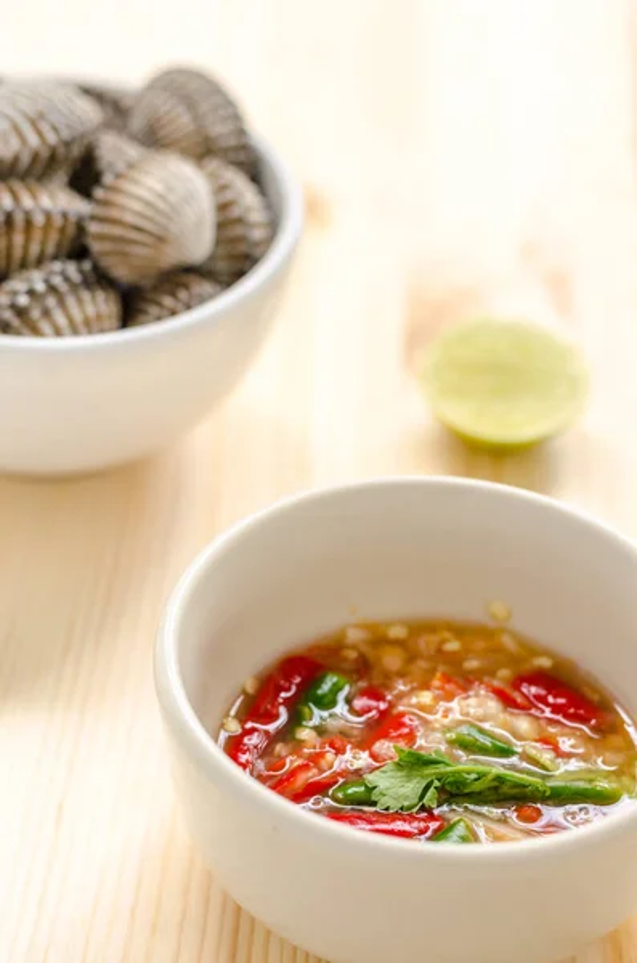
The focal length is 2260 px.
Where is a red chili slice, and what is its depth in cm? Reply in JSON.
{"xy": [271, 708], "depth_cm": 47.9}
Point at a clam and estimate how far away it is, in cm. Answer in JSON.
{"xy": [151, 219], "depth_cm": 55.2}
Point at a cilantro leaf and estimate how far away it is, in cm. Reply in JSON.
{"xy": [446, 782], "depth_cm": 45.0}
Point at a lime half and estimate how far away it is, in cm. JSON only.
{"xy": [504, 382], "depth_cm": 60.6}
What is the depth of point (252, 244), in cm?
57.7
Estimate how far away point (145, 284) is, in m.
0.57
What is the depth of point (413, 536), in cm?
49.6
